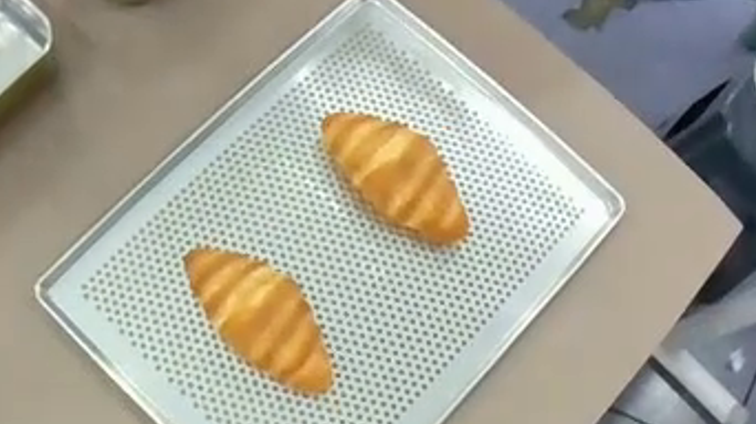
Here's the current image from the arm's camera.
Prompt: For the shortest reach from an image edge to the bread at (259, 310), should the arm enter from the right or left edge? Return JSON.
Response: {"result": "left"}

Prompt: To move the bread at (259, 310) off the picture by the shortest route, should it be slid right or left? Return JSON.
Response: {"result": "left"}

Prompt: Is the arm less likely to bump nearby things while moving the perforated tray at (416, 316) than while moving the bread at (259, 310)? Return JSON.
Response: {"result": "no"}

